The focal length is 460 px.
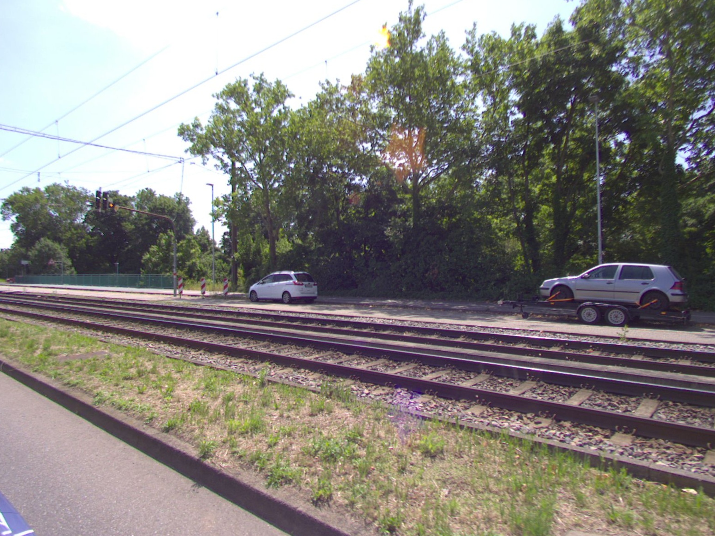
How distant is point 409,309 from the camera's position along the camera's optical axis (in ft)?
65.7

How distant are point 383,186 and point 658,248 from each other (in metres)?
15.4

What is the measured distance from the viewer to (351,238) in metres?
28.3

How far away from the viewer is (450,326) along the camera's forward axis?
1152cm

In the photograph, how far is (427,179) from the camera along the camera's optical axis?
31.6 metres

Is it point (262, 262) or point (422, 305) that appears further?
point (262, 262)

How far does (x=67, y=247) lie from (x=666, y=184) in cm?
8389

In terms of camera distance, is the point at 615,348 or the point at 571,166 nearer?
the point at 615,348

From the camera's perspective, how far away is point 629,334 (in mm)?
10794

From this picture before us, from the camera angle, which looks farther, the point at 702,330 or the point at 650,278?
the point at 650,278

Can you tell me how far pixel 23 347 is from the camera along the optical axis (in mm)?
7832

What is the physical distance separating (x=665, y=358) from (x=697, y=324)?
28.0ft

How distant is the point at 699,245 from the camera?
21.2 meters

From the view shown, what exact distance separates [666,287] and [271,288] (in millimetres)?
17475

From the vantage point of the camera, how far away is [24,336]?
924 cm

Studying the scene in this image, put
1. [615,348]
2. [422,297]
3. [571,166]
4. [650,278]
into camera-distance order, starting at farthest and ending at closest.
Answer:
[571,166]
[422,297]
[650,278]
[615,348]

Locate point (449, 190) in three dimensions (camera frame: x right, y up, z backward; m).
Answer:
(5.12, 4.18, -25.62)

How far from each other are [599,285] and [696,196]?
10292mm

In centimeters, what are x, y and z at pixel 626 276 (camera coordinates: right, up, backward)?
(804, -25, -1386)

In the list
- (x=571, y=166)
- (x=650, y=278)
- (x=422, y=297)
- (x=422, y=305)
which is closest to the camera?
(x=650, y=278)

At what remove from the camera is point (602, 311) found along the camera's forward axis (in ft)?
45.3

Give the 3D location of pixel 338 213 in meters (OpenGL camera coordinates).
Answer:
(-1.32, 3.60, -31.14)

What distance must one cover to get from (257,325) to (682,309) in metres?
12.9
